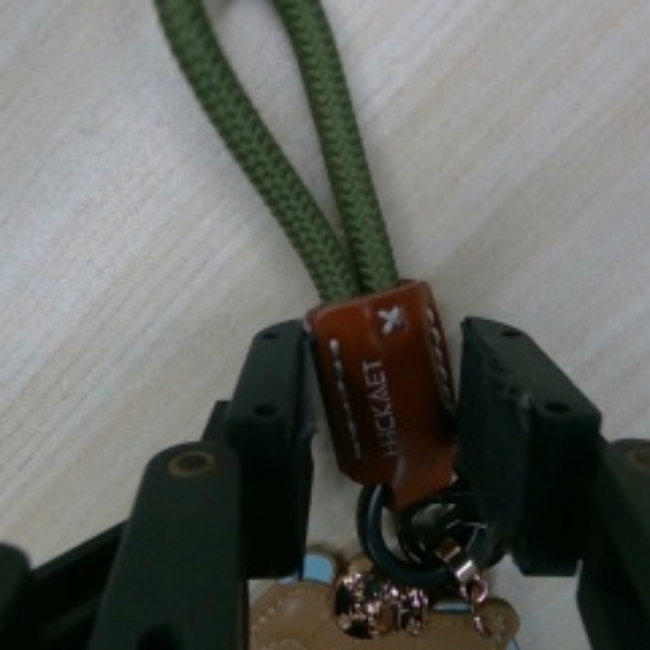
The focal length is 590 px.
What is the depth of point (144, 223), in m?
0.110
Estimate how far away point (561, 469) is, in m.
0.070
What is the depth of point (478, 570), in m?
0.097
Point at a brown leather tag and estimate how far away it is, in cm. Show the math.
Pixel: (380, 339)
Opposite edges: (328, 412), (450, 384)
Size in pixels = √((450 - 328)² + (412 - 384)²) = 125 px
True size ≈ 1.9 cm
Distance from the camera = focal length × true size / size in pixels = 590 × 1.9 / 125 = 9.0 cm
